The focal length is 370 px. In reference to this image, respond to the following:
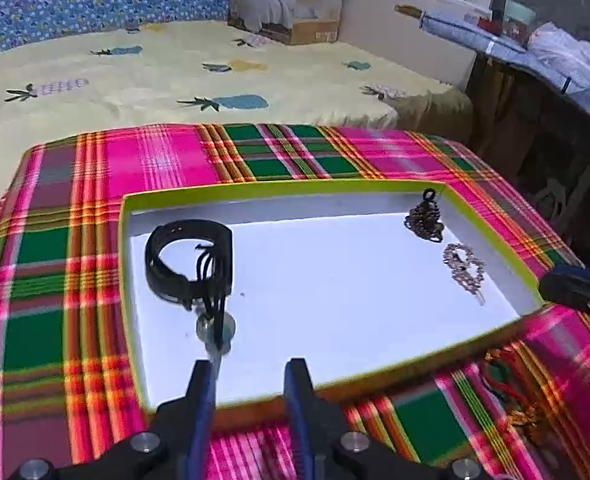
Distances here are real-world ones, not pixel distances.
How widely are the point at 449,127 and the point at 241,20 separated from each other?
963 mm

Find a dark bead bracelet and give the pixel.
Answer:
(426, 223)

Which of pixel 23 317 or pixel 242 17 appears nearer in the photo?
pixel 23 317

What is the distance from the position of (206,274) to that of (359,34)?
152.2 cm

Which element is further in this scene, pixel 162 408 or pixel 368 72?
pixel 368 72

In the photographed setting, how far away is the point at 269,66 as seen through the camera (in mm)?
946

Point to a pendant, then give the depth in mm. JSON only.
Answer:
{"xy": [215, 307], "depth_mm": 194}

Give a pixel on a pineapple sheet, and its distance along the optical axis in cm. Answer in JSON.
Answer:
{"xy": [72, 102], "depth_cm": 59.2}

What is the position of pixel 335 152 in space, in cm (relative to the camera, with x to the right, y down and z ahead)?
(4.5, -9.5, 39.4)

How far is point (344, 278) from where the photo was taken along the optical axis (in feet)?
0.806

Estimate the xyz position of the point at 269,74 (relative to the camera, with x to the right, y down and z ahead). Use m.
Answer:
(-0.055, -0.424, 0.884)

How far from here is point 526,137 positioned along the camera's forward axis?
1133 mm

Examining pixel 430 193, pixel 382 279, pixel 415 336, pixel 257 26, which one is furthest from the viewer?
pixel 257 26

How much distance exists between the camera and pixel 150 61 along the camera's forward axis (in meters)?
0.866

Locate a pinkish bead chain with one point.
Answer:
[464, 265]

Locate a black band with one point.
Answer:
(187,256)

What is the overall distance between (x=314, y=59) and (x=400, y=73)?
12.54 inches

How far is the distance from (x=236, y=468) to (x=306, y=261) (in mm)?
144

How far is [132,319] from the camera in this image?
0.165 meters

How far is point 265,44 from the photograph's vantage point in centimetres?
123.2

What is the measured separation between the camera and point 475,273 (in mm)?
282

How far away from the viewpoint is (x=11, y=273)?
0.602 ft
